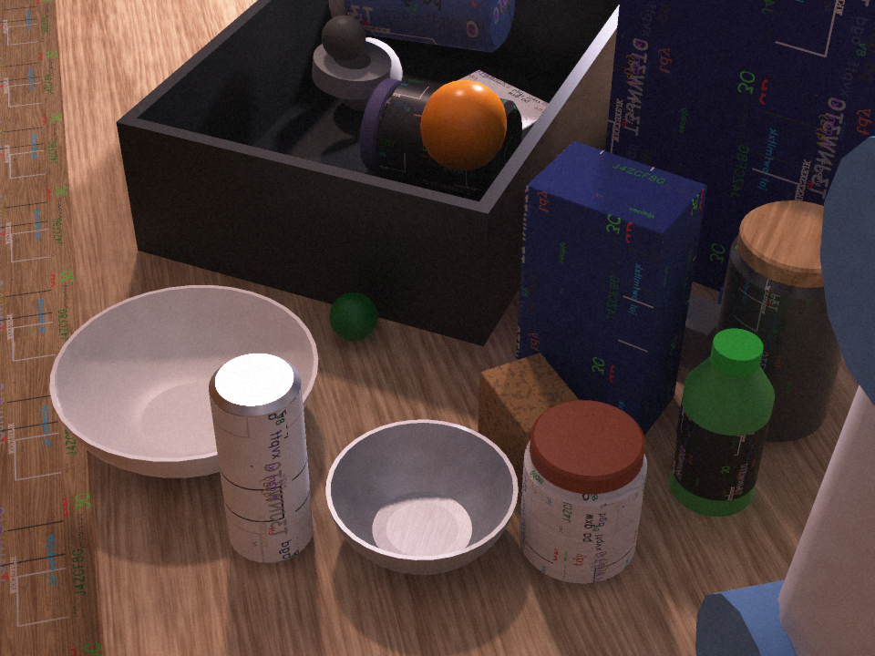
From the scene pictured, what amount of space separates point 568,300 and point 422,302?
157 mm

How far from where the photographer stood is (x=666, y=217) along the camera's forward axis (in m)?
0.825

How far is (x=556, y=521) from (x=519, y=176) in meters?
0.288

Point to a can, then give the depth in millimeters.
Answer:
(262, 456), 785 millimeters

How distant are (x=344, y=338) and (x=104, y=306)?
0.193 metres

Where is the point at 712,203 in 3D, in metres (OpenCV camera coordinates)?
(0.206, -0.093, 1.020)

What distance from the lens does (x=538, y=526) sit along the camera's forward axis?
81.8 centimetres

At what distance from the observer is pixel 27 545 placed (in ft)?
6.533

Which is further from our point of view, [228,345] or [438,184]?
[438,184]

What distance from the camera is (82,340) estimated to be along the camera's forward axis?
0.946m

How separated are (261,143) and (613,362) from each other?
46.5 cm

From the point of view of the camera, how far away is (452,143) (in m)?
1.030

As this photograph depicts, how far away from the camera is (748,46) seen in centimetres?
93.2

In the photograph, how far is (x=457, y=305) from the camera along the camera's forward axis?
99.7 cm

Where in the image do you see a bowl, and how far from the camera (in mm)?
[166, 374], 977 mm

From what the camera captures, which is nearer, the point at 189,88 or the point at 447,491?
the point at 447,491

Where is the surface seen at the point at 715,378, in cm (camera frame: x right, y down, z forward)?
(16.9, 3.1, 82.8)

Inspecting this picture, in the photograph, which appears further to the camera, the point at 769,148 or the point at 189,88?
the point at 189,88

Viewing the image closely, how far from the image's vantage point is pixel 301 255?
1030mm
